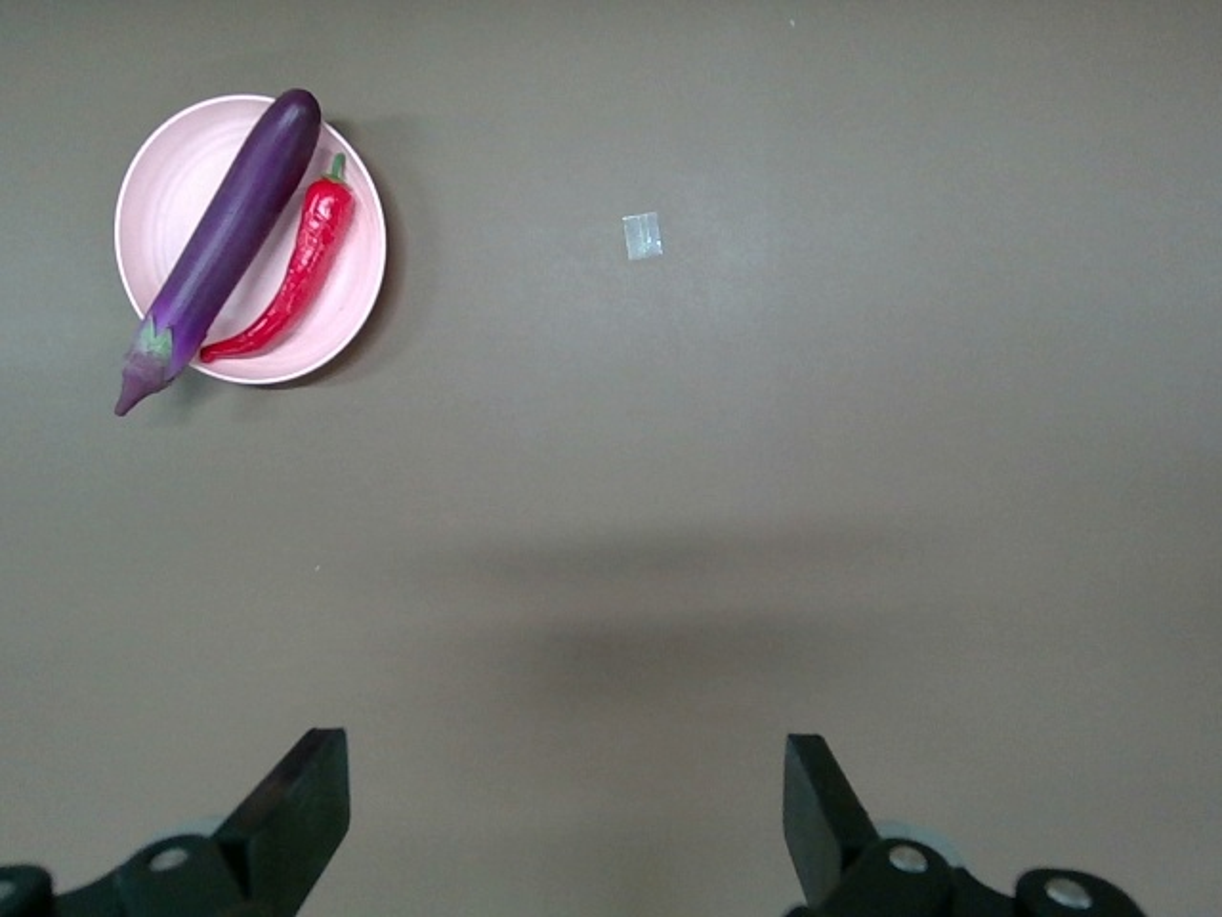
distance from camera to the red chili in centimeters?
51.1 centimeters
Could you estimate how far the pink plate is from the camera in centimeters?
52.9 centimeters
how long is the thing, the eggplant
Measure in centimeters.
24.3 centimeters
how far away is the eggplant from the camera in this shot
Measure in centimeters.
47.8 centimeters
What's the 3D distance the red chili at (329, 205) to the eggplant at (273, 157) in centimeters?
4.5 centimeters
